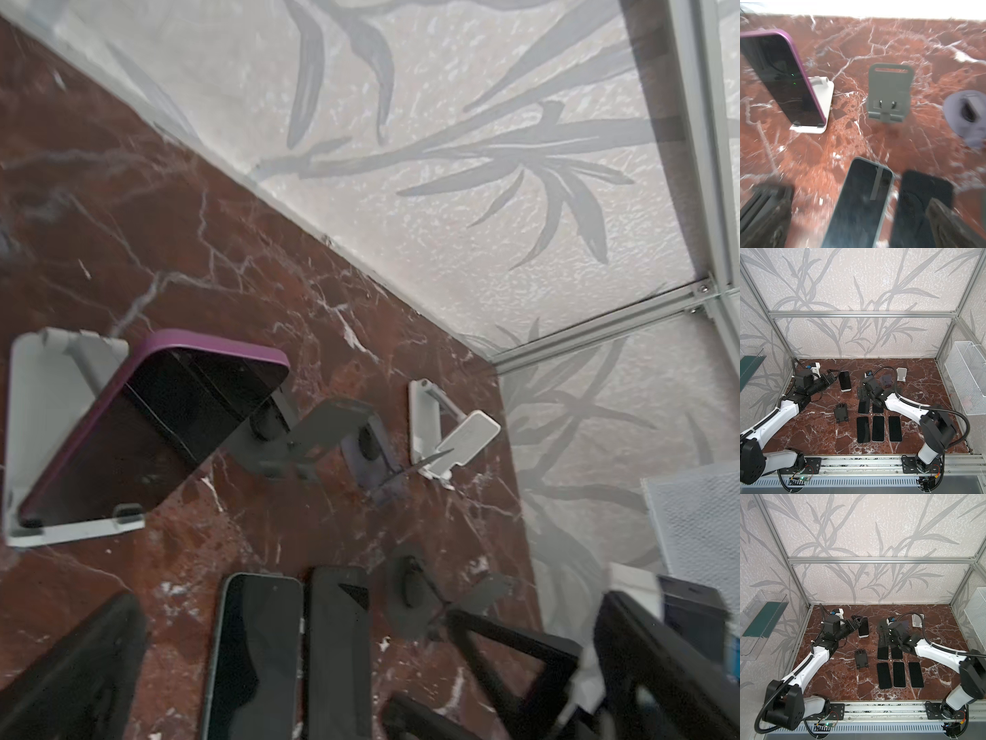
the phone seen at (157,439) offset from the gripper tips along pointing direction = 0.114 m
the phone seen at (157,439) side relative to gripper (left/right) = left
